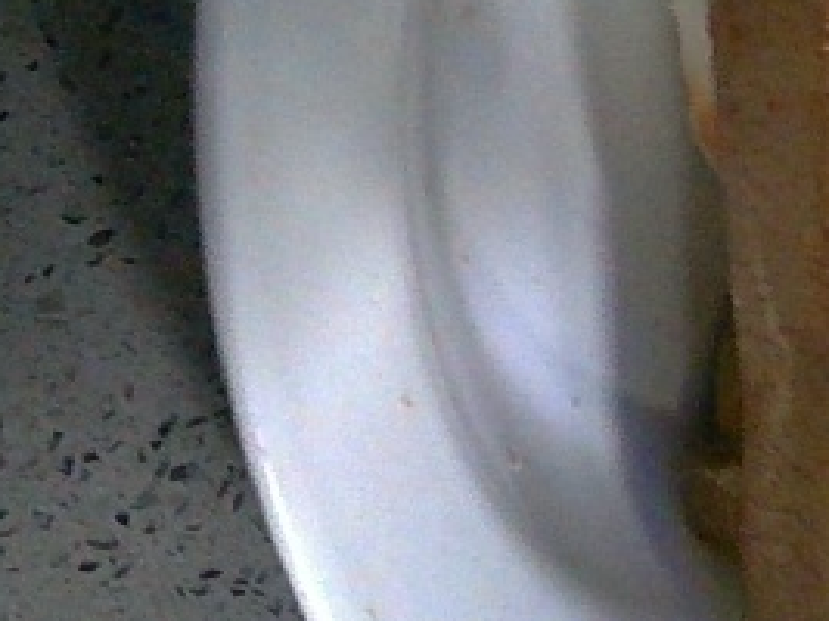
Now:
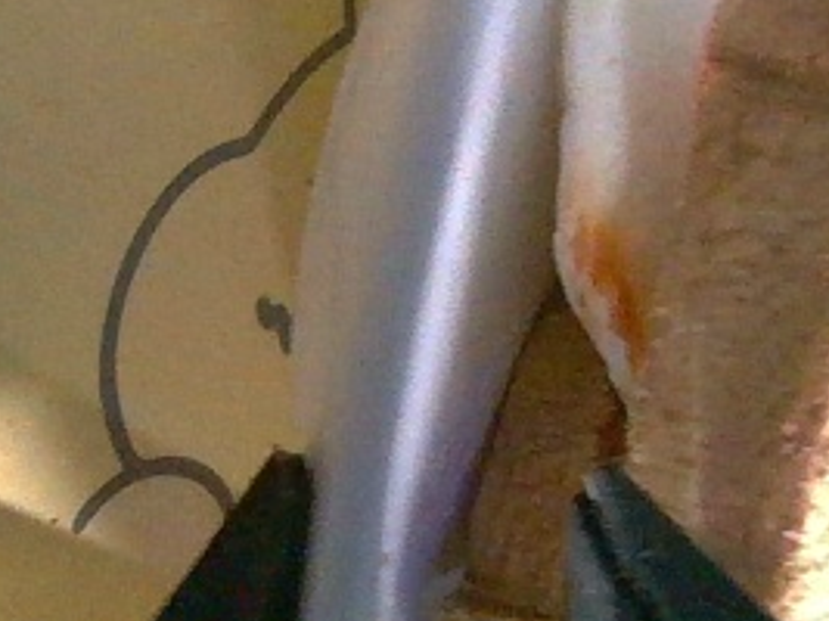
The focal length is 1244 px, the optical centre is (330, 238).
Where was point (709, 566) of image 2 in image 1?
on the gripper
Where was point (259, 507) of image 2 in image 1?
on the gripper
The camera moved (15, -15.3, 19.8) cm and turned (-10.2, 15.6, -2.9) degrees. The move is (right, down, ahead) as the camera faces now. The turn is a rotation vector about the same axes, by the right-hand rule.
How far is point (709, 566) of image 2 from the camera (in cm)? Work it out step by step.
Match in image 1: it moves with the camera, so can't triangulate
Estimated depth ≈ 8.4 cm
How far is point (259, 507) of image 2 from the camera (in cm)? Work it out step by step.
Match in image 1: it moves with the camera, so can't triangulate
Estimated depth ≈ 9.0 cm
